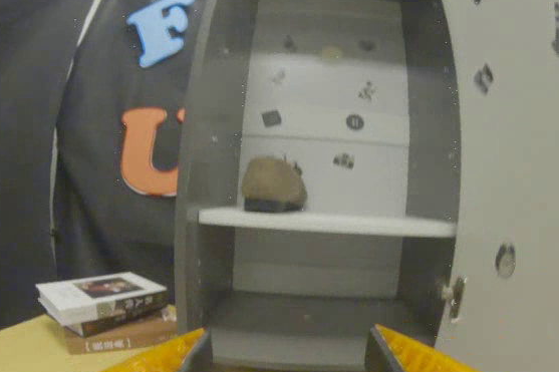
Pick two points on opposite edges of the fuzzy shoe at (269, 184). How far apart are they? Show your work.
Physical span ≈ 8.8 cm
Endpoints: (241, 184), (303, 184)
Apparent span = 303 − 241 = 62 px
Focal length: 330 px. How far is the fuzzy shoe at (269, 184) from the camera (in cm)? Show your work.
Distance = focal length × physical span / apparent span = 330 × 8.8 / 62 = 46.8 cm
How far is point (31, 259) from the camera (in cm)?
81.9
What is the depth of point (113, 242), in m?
0.873
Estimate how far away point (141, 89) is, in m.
0.881
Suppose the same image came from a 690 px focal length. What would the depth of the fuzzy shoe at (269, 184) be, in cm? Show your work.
Distance = focal length × physical span / apparent span = 690 × 8.8 / 62 = 97.9 cm
